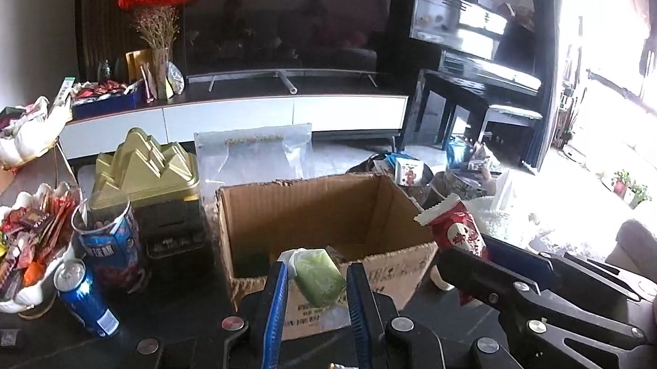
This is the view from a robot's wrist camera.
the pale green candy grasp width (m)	0.018
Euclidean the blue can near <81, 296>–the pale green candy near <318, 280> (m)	0.316
